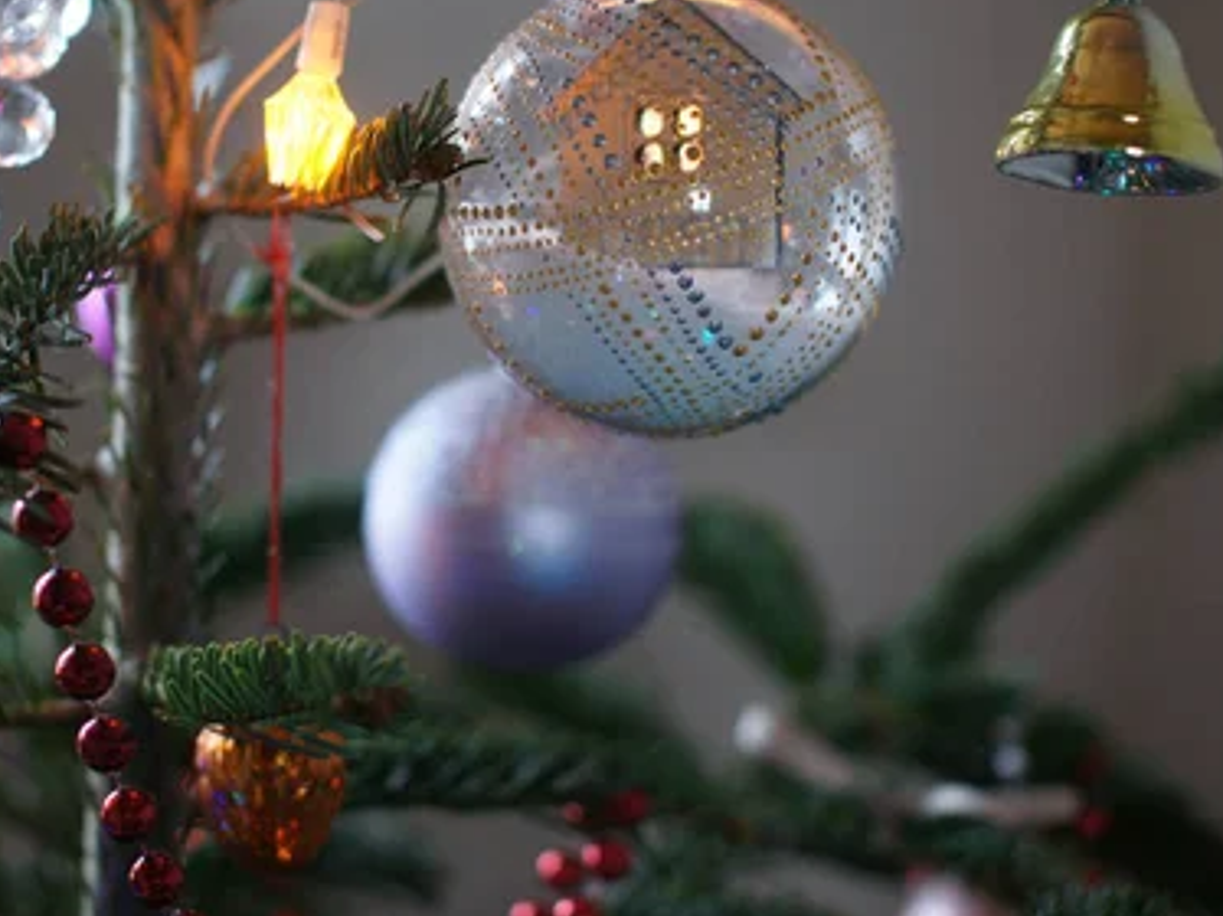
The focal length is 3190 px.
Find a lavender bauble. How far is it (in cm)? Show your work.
Position in the image: (518, 528)
Edges: (371, 472), (668, 583)
Size in the image = sqrt((668 - 371)^2 + (583 - 472)^2) = 317 px
Physical size: about 6.5 cm
Distance from the camera = focal length * physical size / size in the image = 3190 * 6.5 / 317 = 65.4 cm
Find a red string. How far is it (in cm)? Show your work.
Position in the image: (276, 420)
Edges: (273, 626), (279, 214)
Size in the image = sqrt((279 - 273)^2 + (626 - 214)^2) = 412 px
Physical size: about 7.8 cm
Distance from the camera = focal length * physical size / size in the image = 3190 * 7.8 / 412 = 60.4 cm
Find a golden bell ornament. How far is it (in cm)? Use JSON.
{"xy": [1116, 103], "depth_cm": 58.3}
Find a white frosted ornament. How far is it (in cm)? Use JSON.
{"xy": [671, 201], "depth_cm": 53.6}
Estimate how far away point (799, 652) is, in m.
0.86
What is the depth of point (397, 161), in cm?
53.6
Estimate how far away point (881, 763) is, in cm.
81.1
